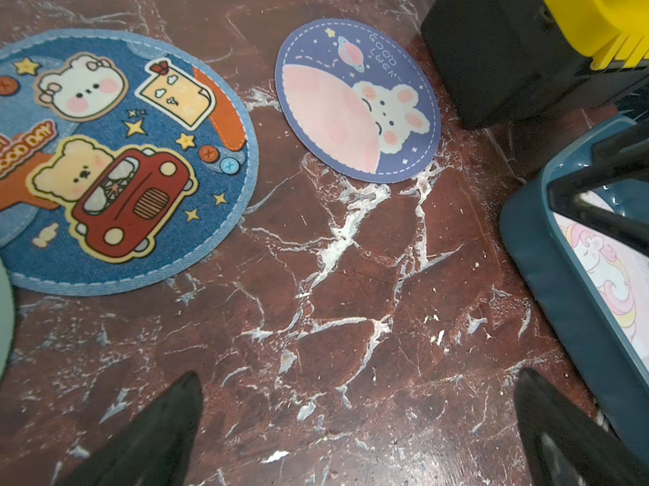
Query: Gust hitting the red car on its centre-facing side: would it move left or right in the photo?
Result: Left.
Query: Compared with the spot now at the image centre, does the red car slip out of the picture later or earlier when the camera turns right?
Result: Earlier.
